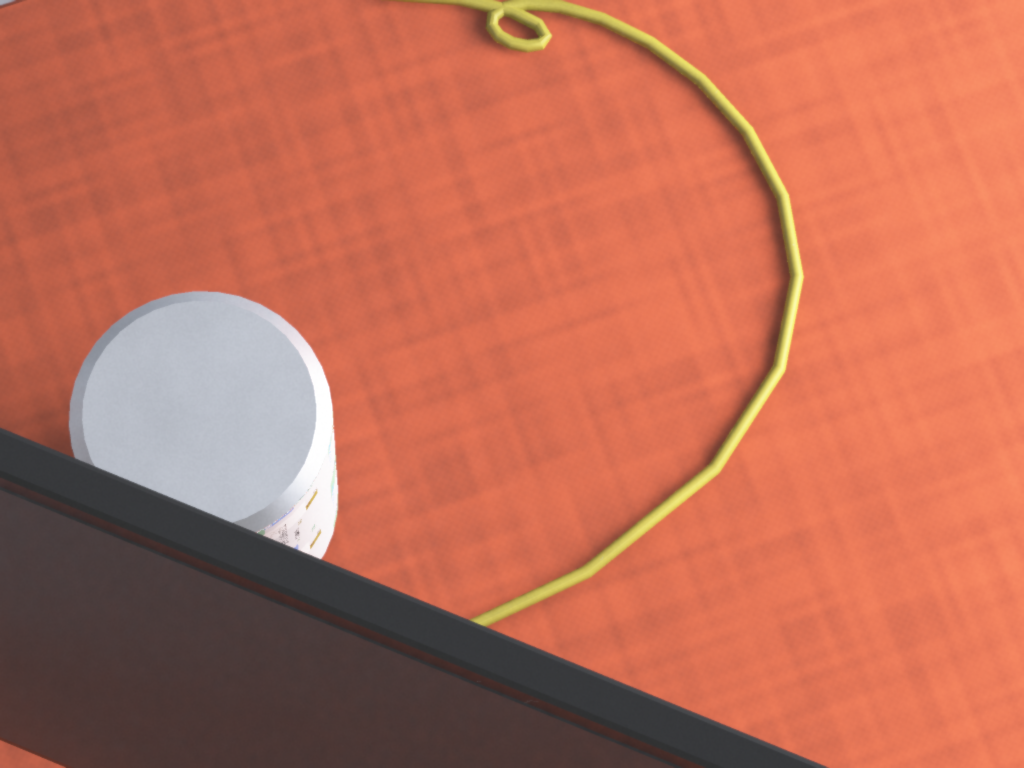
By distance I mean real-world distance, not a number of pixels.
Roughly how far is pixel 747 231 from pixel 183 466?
22.9 cm

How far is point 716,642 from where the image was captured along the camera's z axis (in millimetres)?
1124

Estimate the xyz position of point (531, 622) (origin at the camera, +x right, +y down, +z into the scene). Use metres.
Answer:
(0.006, 0.073, 1.124)

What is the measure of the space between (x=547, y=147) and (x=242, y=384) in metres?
0.180

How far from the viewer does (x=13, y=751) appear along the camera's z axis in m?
1.109

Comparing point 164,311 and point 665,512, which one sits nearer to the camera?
point 164,311

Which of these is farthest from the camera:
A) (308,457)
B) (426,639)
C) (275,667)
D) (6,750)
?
(6,750)

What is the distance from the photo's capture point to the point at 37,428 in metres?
1.135

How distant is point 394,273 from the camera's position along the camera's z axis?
1152mm

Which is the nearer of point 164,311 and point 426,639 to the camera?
point 426,639

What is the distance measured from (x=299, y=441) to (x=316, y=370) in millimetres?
22

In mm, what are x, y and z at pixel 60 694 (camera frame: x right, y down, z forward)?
(-103, 71, 832)

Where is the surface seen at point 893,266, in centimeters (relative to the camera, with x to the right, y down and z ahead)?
(12.1, -3.7, 115.8)

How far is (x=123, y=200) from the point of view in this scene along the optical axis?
3.792 ft

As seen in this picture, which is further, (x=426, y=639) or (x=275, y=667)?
(x=275, y=667)

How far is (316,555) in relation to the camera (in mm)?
1109

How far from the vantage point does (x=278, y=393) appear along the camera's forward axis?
102.7 cm

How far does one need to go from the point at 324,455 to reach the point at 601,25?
216 mm

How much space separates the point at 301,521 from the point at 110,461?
0.202ft

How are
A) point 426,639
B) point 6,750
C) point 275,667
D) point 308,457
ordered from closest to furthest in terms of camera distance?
point 426,639 < point 275,667 < point 308,457 < point 6,750

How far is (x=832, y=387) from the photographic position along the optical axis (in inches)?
45.14

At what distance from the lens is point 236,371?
3.373 ft

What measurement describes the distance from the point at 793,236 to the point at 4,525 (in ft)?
1.757
